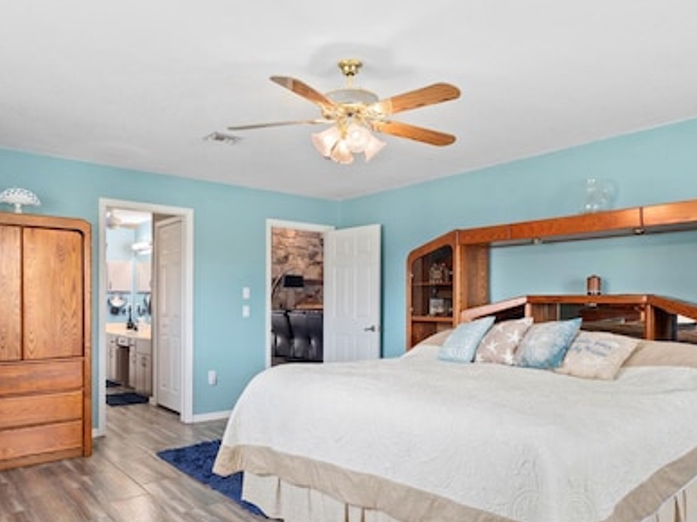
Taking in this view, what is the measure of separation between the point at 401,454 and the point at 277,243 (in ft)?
21.0

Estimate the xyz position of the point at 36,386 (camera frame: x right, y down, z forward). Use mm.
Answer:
(-2246, 910, 3975)

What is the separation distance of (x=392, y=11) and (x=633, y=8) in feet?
3.21

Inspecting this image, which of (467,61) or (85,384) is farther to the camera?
(85,384)

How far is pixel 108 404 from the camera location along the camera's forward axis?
6.09 metres

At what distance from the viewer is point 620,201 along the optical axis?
13.5 feet

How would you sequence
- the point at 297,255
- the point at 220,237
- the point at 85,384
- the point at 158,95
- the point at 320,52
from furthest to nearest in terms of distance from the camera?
the point at 297,255 > the point at 220,237 > the point at 85,384 > the point at 158,95 > the point at 320,52

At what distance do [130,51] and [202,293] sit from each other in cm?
308

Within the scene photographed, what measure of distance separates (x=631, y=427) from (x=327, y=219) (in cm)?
472

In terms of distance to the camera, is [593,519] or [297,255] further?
[297,255]

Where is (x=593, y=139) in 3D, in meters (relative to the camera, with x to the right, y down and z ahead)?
(1.78, -0.88, 4.22)

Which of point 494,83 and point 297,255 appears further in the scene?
point 297,255

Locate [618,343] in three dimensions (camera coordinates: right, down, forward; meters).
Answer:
(1.59, 0.49, 3.33)

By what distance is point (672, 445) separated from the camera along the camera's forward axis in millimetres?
2320

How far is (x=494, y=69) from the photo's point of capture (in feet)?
9.77

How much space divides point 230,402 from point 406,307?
205 centimetres

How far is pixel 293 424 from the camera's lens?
2798mm

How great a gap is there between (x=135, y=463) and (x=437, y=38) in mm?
3442

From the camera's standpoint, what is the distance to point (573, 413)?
2139 mm

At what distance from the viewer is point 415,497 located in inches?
84.7

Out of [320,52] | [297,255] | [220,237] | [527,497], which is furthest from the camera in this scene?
[297,255]

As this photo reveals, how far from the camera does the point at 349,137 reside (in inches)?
114

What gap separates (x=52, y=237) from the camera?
13.5ft
